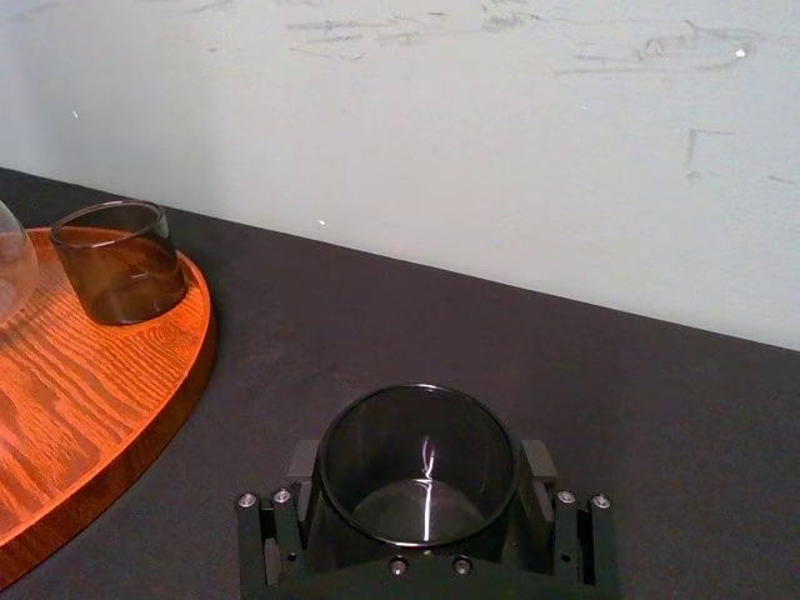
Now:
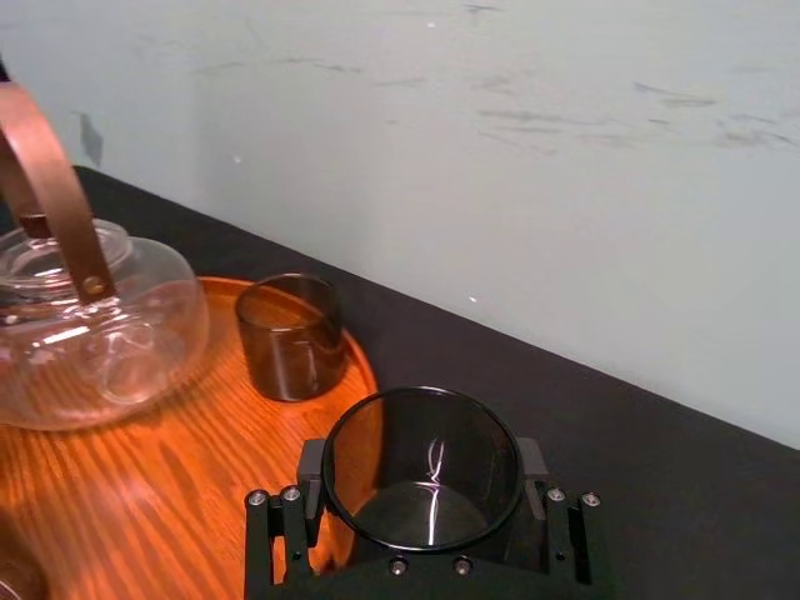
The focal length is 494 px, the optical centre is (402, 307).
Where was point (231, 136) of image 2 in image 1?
[63, 88]
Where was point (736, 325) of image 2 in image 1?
[535, 202]
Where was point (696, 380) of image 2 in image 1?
[515, 262]
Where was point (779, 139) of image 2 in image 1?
[531, 18]
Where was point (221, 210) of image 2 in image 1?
[71, 173]
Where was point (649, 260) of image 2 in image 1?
[456, 152]
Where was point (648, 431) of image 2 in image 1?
[470, 309]
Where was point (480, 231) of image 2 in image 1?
[312, 151]
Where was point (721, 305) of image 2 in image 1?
[520, 185]
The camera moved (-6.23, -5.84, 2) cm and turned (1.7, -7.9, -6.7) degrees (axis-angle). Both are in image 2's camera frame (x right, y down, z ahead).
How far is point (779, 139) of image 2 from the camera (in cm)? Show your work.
In image 1: (531, 18)
Lens distortion: small
With the camera's turn undone = (531, 18) rotated by (-1.7, 7.9, 6.7) degrees = (638, 45)
Parallax in x = 638 - 779 = -141 px
Pixels from centre = 638 - 402 = 236 px
Depth = (focal length * move right - pixels from centre * move ahead) / parallax = (494 * (-6.23) - 236 * 2) / (-141) = (-3077.62 - 472) / (-141) = -3549.62 / (-141) = 25.2 cm
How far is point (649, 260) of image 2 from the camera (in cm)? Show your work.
In image 1: (456, 152)
Lens distortion: small
With the camera's turn undone = (456, 152) rotated by (-1.7, 7.9, 6.7) degrees = (543, 175)
Parallax in x = 543 - 649 = -106 px
Pixels from centre = 543 - 402 = 141 px
Depth = (focal length * move right - pixels from centre * move ahead) / parallax = (494 * (-6.23) - 141 * 2) / (-106) = (-3077.62 - 282) / (-106) = -3359.62 / (-106) = 31.7 cm
